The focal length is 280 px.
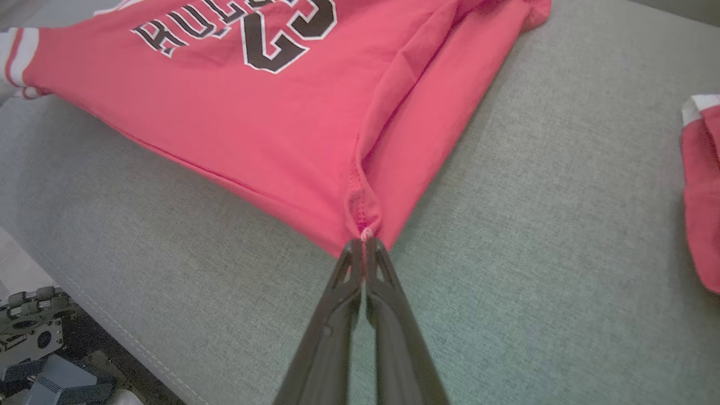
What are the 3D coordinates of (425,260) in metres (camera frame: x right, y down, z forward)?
(0.038, 0.021, 0.162)

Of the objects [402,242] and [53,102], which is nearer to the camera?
[402,242]

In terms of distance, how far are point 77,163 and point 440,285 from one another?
31.5 centimetres

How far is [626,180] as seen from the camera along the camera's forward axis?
164mm

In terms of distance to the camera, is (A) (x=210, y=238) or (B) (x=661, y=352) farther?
(A) (x=210, y=238)

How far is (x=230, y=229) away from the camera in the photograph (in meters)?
0.19

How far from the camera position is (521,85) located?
19.7cm

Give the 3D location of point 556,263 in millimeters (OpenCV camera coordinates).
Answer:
(109, 22, 153)

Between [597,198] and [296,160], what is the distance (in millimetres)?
180

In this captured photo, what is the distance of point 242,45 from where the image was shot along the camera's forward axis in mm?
214

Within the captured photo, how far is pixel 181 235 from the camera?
0.19 meters

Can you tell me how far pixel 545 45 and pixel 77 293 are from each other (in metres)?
0.41

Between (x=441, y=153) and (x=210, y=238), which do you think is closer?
(x=441, y=153)

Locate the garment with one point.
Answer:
[315,141]

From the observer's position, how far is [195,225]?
0.633 feet

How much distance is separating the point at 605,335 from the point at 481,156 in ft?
0.39

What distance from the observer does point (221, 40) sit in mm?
215

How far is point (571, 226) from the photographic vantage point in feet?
0.52
